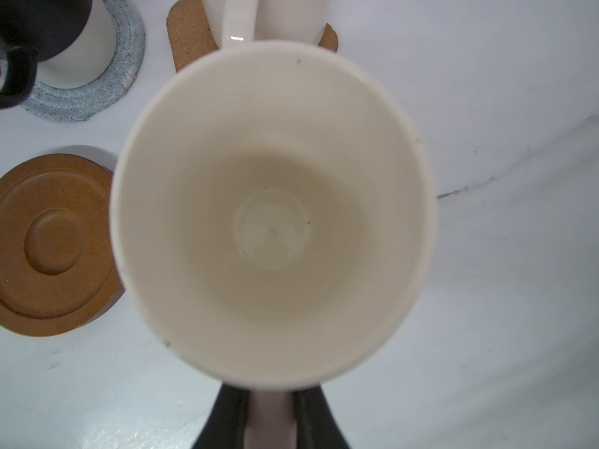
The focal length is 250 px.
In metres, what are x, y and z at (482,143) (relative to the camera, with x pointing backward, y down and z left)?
(-0.192, -0.053, -0.125)

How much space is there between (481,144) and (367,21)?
118mm

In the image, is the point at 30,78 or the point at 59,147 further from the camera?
the point at 59,147

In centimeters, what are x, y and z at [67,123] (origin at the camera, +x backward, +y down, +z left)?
(-15.9, -6.8, 16.7)

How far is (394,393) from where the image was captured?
16.7 centimetres

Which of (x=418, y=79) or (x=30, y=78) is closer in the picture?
(x=30, y=78)

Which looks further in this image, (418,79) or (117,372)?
(418,79)

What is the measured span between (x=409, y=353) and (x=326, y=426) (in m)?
0.13

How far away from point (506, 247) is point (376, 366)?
0.372 ft

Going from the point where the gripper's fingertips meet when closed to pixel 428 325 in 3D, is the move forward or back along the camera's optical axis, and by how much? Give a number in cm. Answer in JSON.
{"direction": "forward", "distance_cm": 7.8}

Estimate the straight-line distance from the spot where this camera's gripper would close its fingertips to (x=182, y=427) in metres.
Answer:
0.11

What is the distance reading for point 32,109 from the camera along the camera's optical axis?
0.504 feet

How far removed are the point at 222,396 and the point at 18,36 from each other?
0.19 m

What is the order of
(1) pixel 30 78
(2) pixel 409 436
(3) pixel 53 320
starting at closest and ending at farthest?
(1) pixel 30 78
(3) pixel 53 320
(2) pixel 409 436

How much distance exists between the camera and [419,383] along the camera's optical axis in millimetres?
170

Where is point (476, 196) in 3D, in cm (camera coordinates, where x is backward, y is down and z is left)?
(-18.7, -1.8, -11.8)

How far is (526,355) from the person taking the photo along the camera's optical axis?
0.587 ft

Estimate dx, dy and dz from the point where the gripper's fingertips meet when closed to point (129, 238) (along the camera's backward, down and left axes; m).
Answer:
(0.038, -0.044, 0.031)

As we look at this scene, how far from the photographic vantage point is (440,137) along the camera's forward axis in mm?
189

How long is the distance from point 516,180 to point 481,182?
2.4cm

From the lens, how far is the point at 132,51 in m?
0.16

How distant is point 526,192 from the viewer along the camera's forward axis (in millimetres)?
191

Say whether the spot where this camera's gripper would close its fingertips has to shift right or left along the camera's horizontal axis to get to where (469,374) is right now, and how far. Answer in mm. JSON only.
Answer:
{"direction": "right", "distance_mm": 115}

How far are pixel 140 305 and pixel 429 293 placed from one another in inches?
6.79

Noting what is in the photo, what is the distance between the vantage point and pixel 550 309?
184 millimetres

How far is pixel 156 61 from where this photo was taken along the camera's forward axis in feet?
0.56

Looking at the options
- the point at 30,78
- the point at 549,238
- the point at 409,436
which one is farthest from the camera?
the point at 549,238
